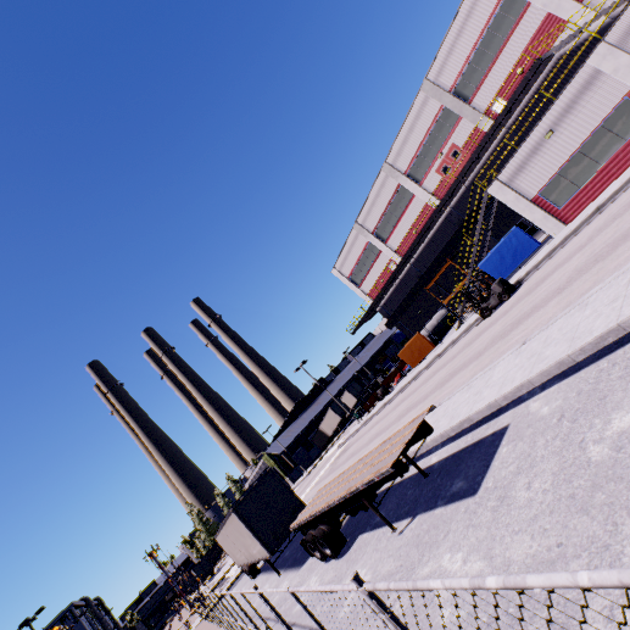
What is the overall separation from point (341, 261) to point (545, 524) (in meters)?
43.3

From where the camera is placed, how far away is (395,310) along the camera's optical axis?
148ft

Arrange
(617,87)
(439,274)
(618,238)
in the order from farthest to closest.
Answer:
1. (439,274)
2. (617,87)
3. (618,238)

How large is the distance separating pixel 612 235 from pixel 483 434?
29.0 ft

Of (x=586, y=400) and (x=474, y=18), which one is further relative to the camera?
(x=474, y=18)

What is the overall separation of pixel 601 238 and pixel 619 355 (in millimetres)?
9382

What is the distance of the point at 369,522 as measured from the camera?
14.1 metres

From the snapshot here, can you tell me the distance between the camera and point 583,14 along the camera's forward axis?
2290 cm

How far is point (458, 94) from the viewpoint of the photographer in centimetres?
2987

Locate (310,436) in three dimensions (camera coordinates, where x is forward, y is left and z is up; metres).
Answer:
(81.31, 0.93, -24.34)

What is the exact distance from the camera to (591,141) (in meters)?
20.2

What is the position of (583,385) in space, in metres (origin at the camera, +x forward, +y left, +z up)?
(8.08, -5.41, -1.38)

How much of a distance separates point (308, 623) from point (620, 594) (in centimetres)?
929

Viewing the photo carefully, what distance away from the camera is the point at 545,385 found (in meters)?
9.71

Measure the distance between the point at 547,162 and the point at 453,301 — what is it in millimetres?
20152

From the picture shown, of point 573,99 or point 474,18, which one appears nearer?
point 573,99

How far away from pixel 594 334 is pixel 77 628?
3791 inches

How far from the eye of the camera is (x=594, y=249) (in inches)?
570

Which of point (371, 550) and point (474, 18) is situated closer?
point (371, 550)

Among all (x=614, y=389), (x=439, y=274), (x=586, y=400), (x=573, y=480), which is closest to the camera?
(x=573, y=480)

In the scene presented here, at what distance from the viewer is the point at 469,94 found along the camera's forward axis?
29.4 metres

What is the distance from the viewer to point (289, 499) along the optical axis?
1992 centimetres

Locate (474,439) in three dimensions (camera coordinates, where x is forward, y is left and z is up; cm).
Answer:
(1121, -445, -340)
